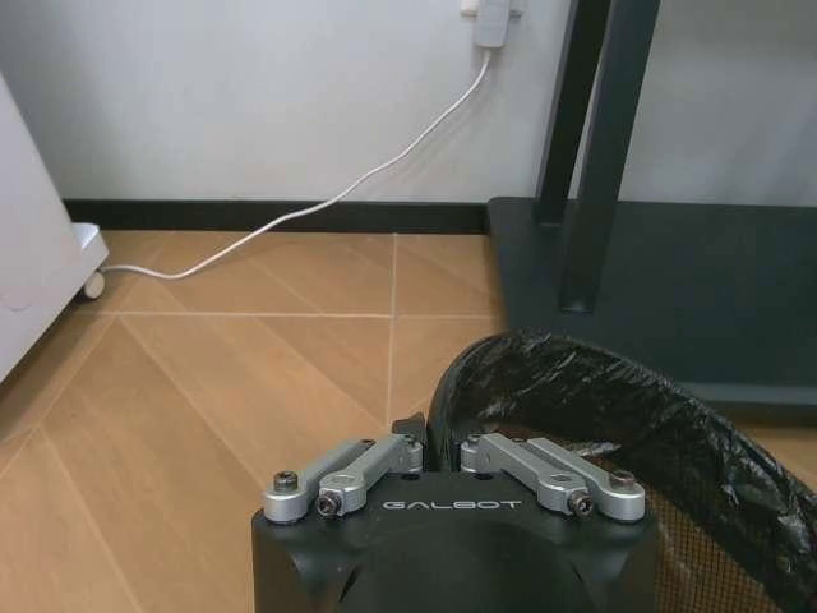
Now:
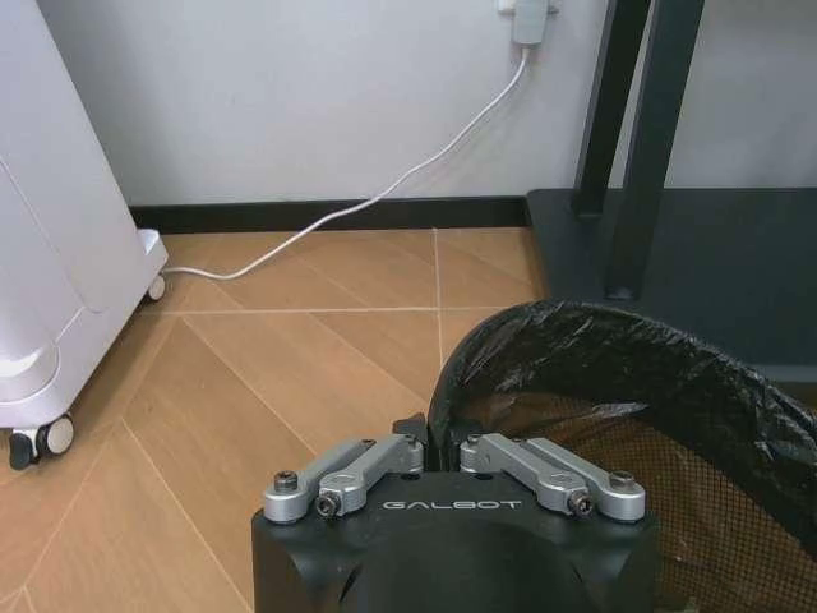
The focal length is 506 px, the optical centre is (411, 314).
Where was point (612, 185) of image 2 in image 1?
[570, 196]
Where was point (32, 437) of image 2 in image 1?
out of view
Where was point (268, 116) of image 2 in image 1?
[221, 110]
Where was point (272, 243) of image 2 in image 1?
[223, 243]
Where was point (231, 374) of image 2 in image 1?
[166, 381]
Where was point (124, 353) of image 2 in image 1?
[51, 354]
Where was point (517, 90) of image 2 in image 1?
[479, 95]
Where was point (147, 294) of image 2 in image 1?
[82, 292]
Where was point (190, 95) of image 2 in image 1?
[137, 83]
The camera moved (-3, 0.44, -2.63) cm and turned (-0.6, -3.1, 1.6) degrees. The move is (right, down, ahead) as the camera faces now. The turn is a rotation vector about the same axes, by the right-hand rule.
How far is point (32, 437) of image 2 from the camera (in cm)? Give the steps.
Match in image 1: out of view, so can't triangulate
Depth: about 54.5 cm
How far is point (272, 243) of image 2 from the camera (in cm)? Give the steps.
Match in image 1: (223, 243)
Lens distortion: small
With the camera's turn undone = (223, 243) rotated by (0.6, 3.1, -1.6) degrees = (251, 244)
Shift in x = 251 - 272 = -21 px
Pixels from centre = 251 - 411 = -160 px
Depth = (focal length * move right - pixels from centre * move ahead) / shift = (506 * (-3) - (-160) * (-2.63)) / (-21) = (-1518 - 420.8) / (-21) = -1938.8 / (-21) = 92.3 cm
